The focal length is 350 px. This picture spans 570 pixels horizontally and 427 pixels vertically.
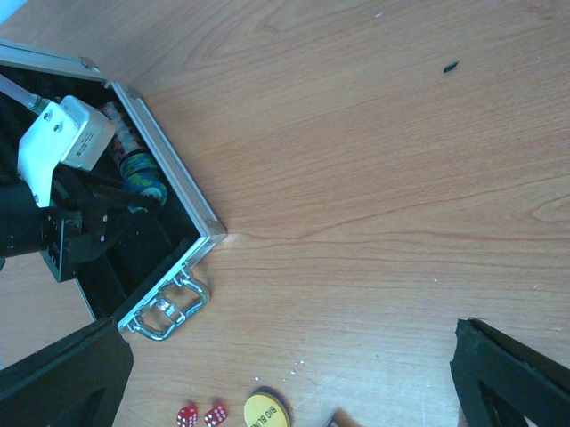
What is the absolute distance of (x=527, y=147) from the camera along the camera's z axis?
21.6 cm

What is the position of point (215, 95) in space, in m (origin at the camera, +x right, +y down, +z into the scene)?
(-0.068, -0.114, 0.339)

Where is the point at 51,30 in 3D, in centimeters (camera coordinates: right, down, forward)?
(-32.5, -25.3, 47.9)

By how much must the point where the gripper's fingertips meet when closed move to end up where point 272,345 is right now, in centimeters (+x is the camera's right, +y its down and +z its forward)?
(-1.3, 8.8, 22.5)

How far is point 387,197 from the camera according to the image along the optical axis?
0.858 ft

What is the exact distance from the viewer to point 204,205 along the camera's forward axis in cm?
34.1

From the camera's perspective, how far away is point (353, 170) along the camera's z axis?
274 millimetres

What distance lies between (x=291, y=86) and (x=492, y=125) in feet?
0.514

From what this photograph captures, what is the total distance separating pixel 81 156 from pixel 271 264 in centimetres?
17.4

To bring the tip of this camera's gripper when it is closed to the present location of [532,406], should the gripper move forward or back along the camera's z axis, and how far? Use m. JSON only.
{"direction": "back", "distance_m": 0.032}

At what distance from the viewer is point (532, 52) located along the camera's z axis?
213 millimetres

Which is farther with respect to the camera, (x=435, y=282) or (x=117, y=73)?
(x=117, y=73)

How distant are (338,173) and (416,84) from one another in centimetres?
8.5

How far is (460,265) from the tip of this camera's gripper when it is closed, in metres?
0.187

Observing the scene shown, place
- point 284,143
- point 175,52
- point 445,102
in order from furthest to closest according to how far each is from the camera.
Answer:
point 175,52 → point 284,143 → point 445,102

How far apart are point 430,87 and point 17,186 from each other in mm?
303

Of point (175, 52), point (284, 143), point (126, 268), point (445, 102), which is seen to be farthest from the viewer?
point (126, 268)

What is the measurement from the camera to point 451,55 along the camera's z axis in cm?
23.5

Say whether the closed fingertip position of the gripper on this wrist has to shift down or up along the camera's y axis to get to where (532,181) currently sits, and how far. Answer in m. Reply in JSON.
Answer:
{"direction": "up", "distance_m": 0.053}

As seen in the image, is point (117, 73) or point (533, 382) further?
point (117, 73)

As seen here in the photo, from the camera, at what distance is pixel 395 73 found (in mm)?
254

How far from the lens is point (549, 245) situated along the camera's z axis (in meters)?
0.213

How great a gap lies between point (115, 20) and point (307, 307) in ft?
1.304

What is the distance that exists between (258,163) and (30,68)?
21.9 centimetres

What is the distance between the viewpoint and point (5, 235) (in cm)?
23.8

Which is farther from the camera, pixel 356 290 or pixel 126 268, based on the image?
pixel 126 268

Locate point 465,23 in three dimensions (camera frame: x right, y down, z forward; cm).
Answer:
(12.0, -12.6, 23.0)
